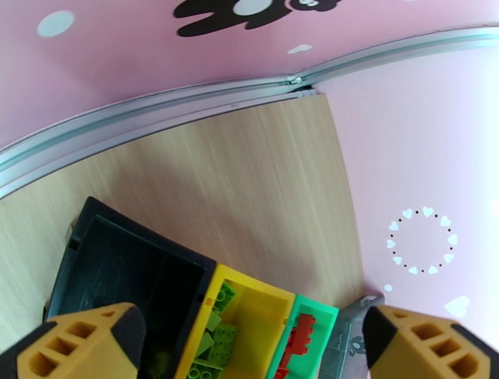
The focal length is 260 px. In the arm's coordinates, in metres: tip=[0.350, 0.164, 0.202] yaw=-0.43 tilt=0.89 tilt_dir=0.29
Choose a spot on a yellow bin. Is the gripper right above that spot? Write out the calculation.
Yellow bin: at (259, 310)
Going straight down, the gripper lands at: (120, 251)
Gap right in the picture ~ 0.150 m
Gap up in the picture ~ -0.081 m
Picture right, in the arm's axes = (cos(yaw), sin(yaw)) = (cos(-0.43), sin(-0.43)) = (0.909, -0.417)
Picture up, in the arm's axes = (-sin(yaw), cos(yaw)) = (0.417, 0.909)
Move = gap right * picture right + gap up * picture up = 0.150 * (0.909, -0.417) + (-0.081) * (0.417, 0.909) = (0.103, -0.136) m
Goal = tip + move = (0.350, 0.164) + (0.103, -0.136) = (0.453, 0.028) m
Length of the move = sqrt(0.103**2 + (-0.136)**2) = 0.171 m
Lined up (within 0.02 m)? 0.171 >= 0.02, so no
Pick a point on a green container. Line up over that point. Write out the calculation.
Green container: at (302, 366)
Going straight down, the gripper lands at: (120, 251)
Gap right in the picture ~ 0.227 m
Gap up in the picture ~ -0.201 m
Picture right, in the arm's axes = (cos(yaw), sin(yaw)) = (cos(-0.43), sin(-0.43)) = (0.909, -0.417)
Picture up, in the arm's axes = (-sin(yaw), cos(yaw)) = (0.417, 0.909)
Move = gap right * picture right + gap up * picture up = 0.227 * (0.909, -0.417) + (-0.201) * (0.417, 0.909) = (0.123, -0.277) m
Goal = tip + move = (0.350, 0.164) + (0.123, -0.277) = (0.473, -0.113) m
Length of the move = sqrt(0.123**2 + (-0.277)**2) = 0.303 m
Lined up already (within 0.02 m)? 0.303 >= 0.02, so no
